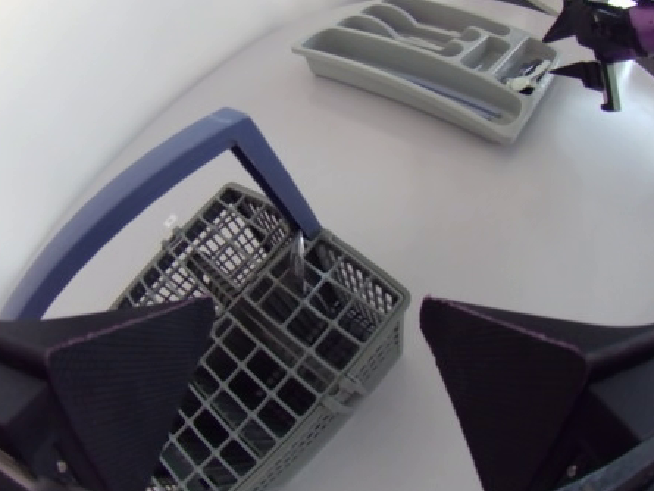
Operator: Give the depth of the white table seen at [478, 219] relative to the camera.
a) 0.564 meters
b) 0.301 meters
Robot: b)
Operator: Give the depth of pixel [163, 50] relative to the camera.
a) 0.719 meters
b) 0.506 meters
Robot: b)
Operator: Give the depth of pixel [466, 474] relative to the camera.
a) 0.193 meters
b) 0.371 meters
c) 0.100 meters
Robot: a)
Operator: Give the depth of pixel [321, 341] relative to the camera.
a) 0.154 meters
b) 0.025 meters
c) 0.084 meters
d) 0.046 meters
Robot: a)
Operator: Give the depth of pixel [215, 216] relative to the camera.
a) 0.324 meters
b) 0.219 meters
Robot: b)
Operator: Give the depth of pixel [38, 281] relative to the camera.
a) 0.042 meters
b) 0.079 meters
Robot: b)
